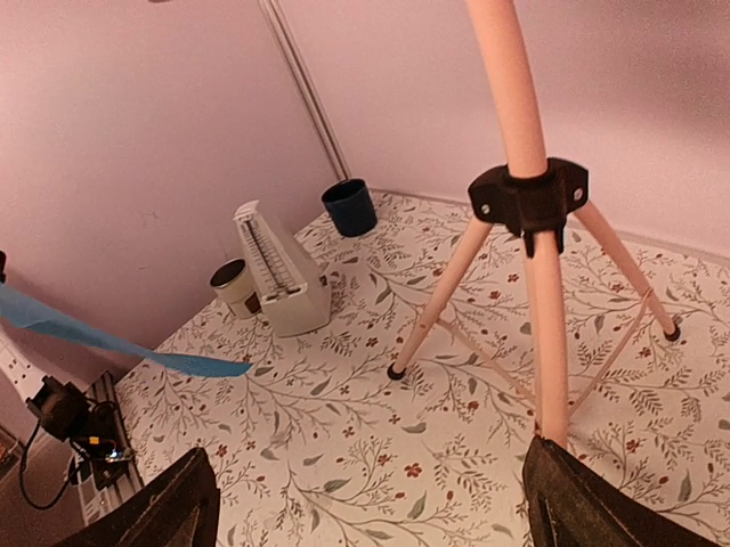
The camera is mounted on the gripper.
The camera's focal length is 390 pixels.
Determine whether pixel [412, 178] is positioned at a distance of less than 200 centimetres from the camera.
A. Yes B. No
A. Yes
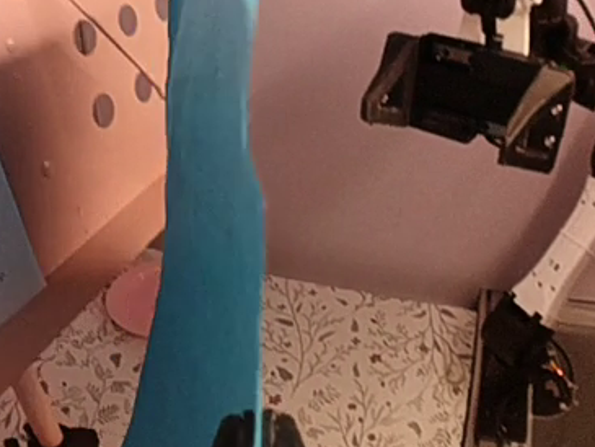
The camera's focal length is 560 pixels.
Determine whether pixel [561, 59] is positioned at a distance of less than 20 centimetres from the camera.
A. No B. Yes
A. No
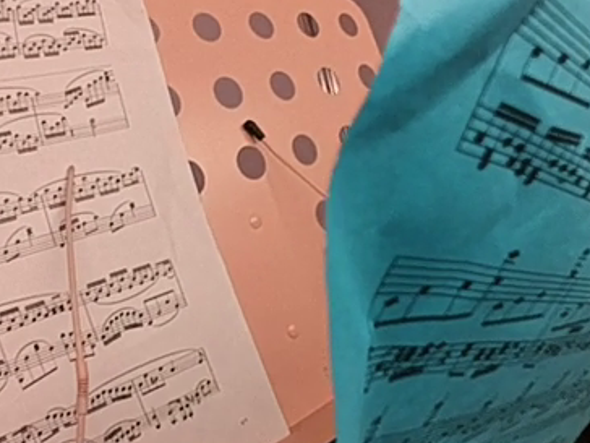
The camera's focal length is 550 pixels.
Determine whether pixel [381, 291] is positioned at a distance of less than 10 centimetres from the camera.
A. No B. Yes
B. Yes
